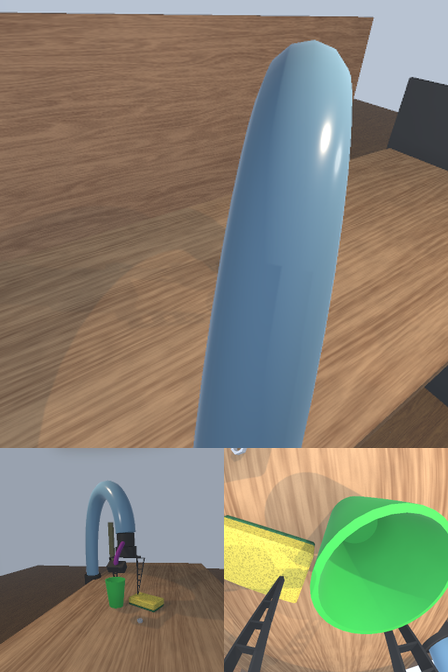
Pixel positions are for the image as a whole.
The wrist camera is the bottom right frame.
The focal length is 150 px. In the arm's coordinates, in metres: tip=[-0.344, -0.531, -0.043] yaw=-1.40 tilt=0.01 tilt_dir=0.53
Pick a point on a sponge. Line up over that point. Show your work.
Sponge: at (260, 556)
Where the gripper would land: (325, 558)
Gap right in the picture ≈ -0.056 m
Gap up in the picture ≈ 0.018 m
Picture right, in the arm's axes = (cos(yaw), sin(yaw)) = (cos(-1.40), sin(-1.40)) = (0.170, -0.985)
Picture up, in the arm's axes = (-sin(yaw), cos(yaw)) = (0.985, 0.170)
Move = gap right × picture right + gap up × picture up = -0.056 × (0.170, -0.985) + 0.018 × (0.985, 0.170) = (0.008, 0.058) m
Target = tip + move = (-0.344, -0.531) + (0.008, 0.058) = (-0.336, -0.473) m
Distance to move = √(0.008² + 0.058²) = 0.059 m
Lined up before moving (within 0.02 m)? 0.059 ≥ 0.02, so no
